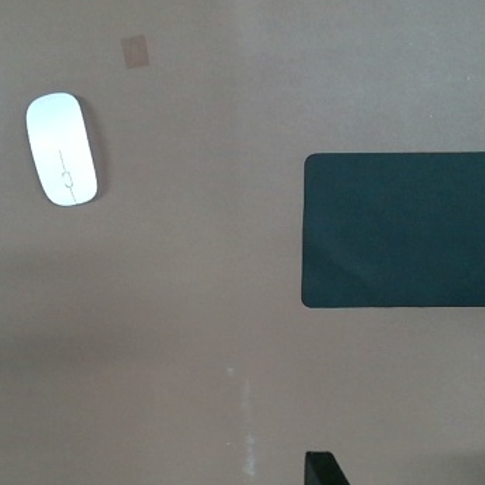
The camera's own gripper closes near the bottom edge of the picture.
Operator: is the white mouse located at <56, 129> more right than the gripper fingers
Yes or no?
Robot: no
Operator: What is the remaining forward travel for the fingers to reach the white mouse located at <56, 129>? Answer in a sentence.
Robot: The white mouse located at <56, 129> lies ahead of the gripper tips, along the gripper axis, by 15.9 inches.
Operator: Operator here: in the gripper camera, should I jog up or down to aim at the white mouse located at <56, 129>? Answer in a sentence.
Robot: In image space, the end effector points at the white mouse located at <56, 129> after moving up.
